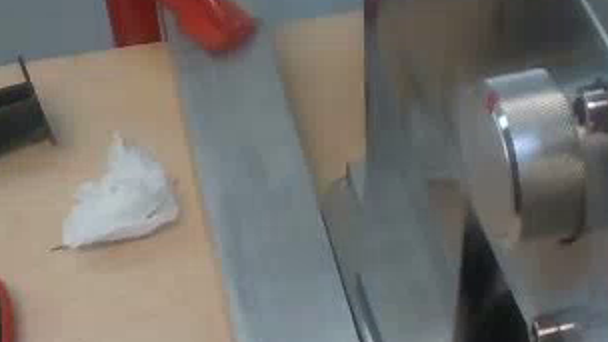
Q1. With an aperture of 2.1 cm, is the gripper wide enough for the white tissue?
[A] No
[B] Yes
A1. [A]

Q2. To get to the white tissue in this view, which way must the round metal knob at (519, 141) slide, left or right?
[A] right
[B] left
A2. [B]

Q3. depth check: moving the round metal knob to the white tissue, does it go closer to the camera or farther from it?
[A] farther
[B] closer
A3. [A]

